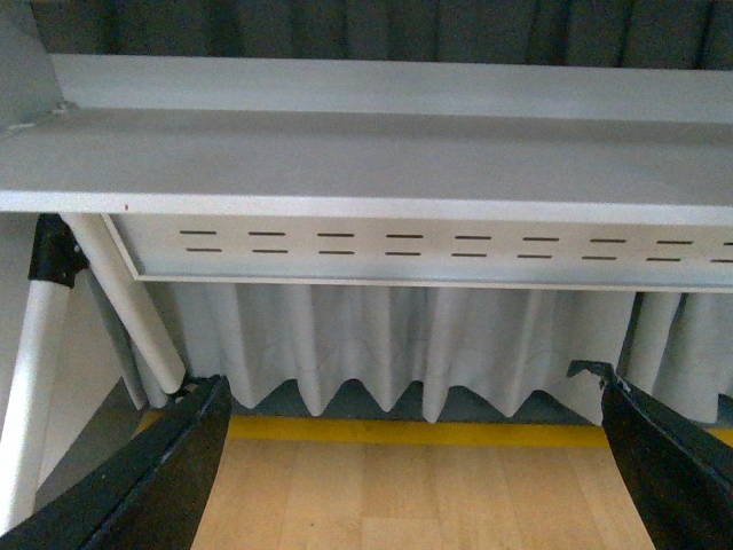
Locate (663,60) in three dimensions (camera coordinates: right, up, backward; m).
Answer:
(0.375, 0.279, -0.570)

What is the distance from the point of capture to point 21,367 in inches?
20.46

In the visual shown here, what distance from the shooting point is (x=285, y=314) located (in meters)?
0.79

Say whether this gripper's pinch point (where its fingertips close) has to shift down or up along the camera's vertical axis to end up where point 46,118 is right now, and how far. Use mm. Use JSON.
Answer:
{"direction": "up", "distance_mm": 212}

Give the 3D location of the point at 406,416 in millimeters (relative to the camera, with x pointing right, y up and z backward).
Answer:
(76, -258, -875)

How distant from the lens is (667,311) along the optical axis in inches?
28.05

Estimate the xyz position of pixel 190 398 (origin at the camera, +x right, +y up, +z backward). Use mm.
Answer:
(-34, -23, -89)

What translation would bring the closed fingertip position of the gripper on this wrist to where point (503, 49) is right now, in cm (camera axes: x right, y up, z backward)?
(16.6, 31.6, -47.5)

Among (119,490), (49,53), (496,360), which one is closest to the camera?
(119,490)

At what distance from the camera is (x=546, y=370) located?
813 millimetres

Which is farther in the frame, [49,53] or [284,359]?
[284,359]

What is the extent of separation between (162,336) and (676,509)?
716 mm

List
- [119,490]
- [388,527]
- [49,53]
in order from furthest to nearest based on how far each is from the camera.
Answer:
1. [388,527]
2. [49,53]
3. [119,490]

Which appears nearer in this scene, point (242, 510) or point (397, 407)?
point (242, 510)

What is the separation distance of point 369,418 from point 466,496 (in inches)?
9.11

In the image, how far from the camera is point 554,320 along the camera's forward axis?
76.4cm

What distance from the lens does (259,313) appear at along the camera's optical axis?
77.4 cm

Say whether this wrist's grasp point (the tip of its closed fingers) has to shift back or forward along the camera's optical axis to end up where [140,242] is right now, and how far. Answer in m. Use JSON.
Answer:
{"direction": "forward", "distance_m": 0.480}

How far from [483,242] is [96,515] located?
1.861 ft

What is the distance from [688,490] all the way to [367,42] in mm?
598

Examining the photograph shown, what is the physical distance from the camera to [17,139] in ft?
1.61

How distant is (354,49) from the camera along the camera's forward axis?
57.3 cm

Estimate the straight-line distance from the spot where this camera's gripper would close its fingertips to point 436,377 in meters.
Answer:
0.72

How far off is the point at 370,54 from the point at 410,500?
0.65 m

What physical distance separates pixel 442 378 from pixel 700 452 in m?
0.79

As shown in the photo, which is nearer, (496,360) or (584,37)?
(584,37)

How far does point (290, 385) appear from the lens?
0.87 m
